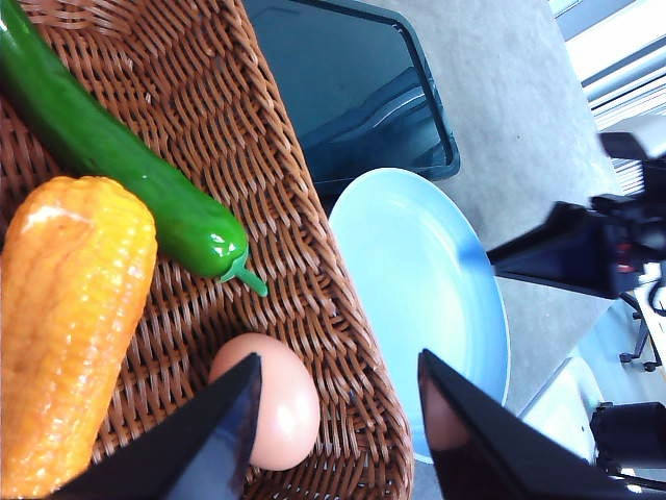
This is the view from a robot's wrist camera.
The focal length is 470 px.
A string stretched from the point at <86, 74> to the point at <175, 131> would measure 46 millimetres.
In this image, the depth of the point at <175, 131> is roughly 243 millimetres.
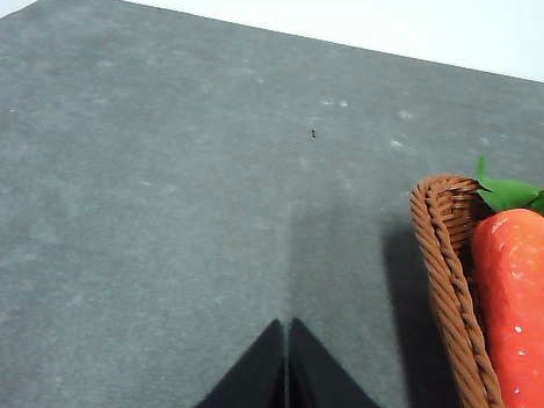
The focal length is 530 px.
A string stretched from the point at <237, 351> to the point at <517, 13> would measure 628 millimetres.
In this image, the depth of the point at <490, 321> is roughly 250 millimetres.
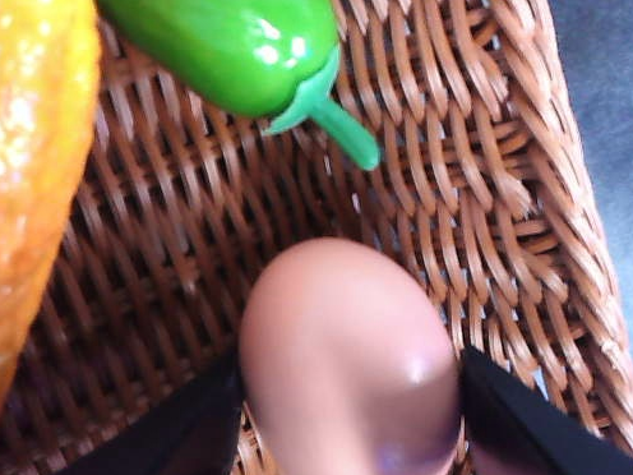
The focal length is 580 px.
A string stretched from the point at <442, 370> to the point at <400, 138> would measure 51 millimetres.
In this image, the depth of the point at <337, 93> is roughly 128 millimetres.
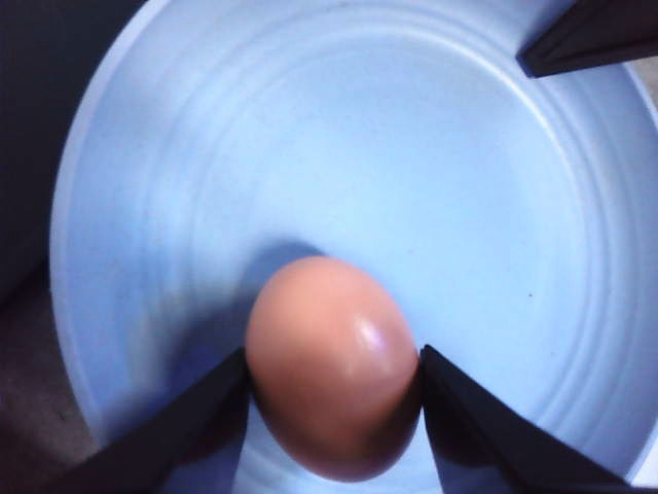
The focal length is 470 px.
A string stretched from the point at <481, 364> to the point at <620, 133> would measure 95 millimetres.
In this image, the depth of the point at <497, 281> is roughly 165 millimetres.
